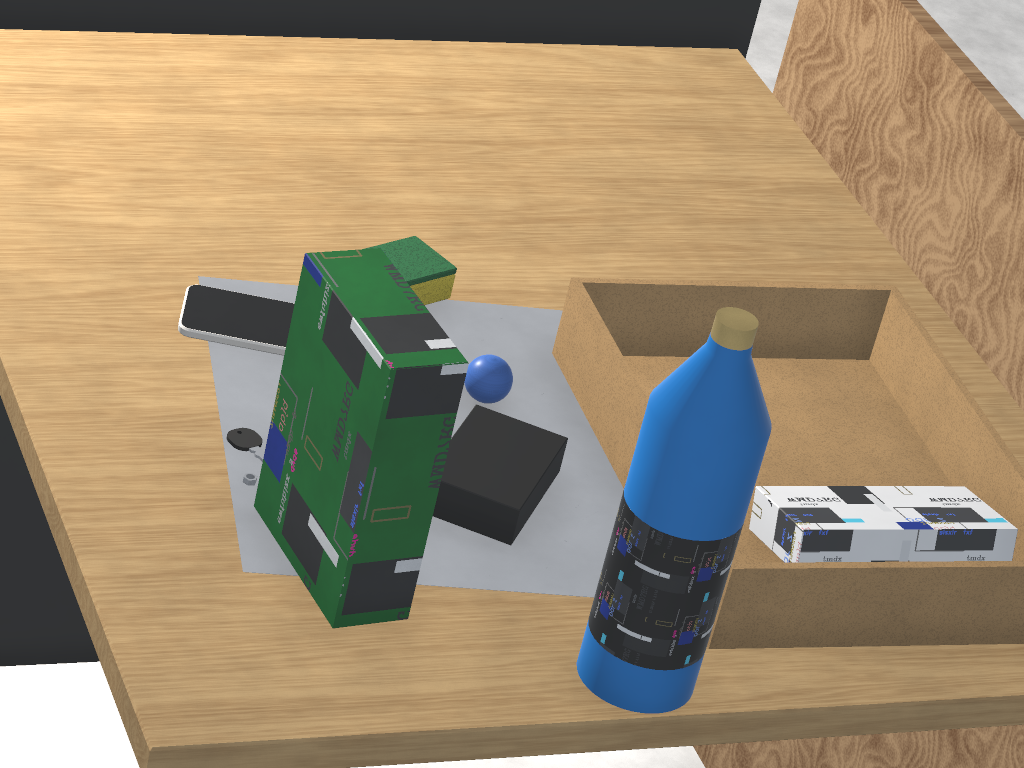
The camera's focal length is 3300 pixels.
Q1. How far is the key at <246, 441> away from the bottle at <678, 525>?
A1. About 42 centimeters.

Q2. For this image, determine the depth of the key at <246, 441>.
A2. About 256 centimeters.

Q3. How far do you reckon the spot at <370, 516> is from the box at <879, 524>?
A3. About 44 centimeters.

